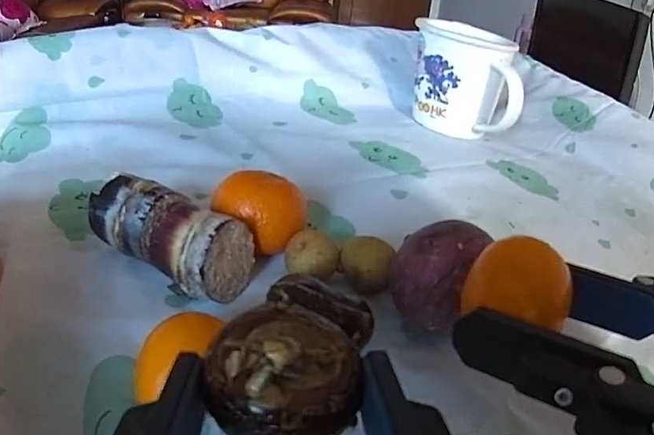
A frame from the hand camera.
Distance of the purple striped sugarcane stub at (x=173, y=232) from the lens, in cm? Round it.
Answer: The purple striped sugarcane stub at (x=173, y=232) lies at roughly 20 cm from the camera.
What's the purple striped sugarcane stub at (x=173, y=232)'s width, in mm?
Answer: The purple striped sugarcane stub at (x=173, y=232) is approximately 35 mm in width.
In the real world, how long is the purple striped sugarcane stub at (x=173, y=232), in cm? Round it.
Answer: In real life, the purple striped sugarcane stub at (x=173, y=232) is about 9 cm long.
